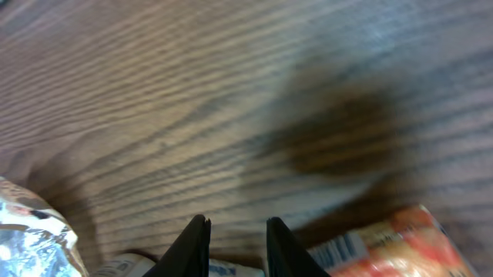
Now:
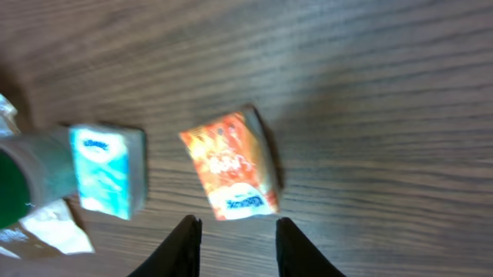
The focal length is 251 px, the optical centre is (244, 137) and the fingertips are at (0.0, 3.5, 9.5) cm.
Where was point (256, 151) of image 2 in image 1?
out of view
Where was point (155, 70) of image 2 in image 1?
[278, 177]
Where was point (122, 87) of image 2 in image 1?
[226, 202]
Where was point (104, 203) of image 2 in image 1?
out of view
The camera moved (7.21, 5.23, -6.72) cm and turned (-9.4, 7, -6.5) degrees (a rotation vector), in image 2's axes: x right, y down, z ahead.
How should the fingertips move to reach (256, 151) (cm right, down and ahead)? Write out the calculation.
In image 1: out of view, so can't triangulate
Depth ≈ 16.7 cm
Right of the camera = (x - centre x) * depth / focal length = (256 - 244) * 16.7 / 251 = 0.8 cm
Down from the camera = (y - centre y) * depth / focal length = (151 - 137) * 16.7 / 251 = 0.9 cm
Offset = (right, down, depth) - fingertips = (0.8, 0.9, 16.7) - (0.0, 3.5, 9.5) = (0.8, -2.6, 7.2) cm
Between the fingers? no
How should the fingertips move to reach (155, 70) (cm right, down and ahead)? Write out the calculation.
In image 1: (278, 177)
Lens distortion: small
With the camera's turn undone = (278, 177) rotated by (9.4, -7, 6.5) degrees = (245, 137)
Disparity in x = 245 - 155 = 90 px
Pixels from centre = 245 - 244 = 1 px
Depth = (focal length * move right - pixels from centre * move ahead) / disparity = (251 * 7.21 - 1 * (-6.72)) / 90 = (1809.71 - (-6.72)) / 90 = 1816.43 / 90 = 20.2 cm
Right of the camera = (x - centre x) * depth / focal length = (155 - 244) * 20.2 / 251 = -7.2 cm
Down from the camera = (y - centre y) * depth / focal length = (70 - 137) * 20.2 / 251 = -5.4 cm
Offset = (right, down, depth) - fingertips = (-7.2, -5.4, 20.2) - (0.0, 3.5, 9.5) = (-7.2, -8.9, 10.7) cm
Between the fingers? no
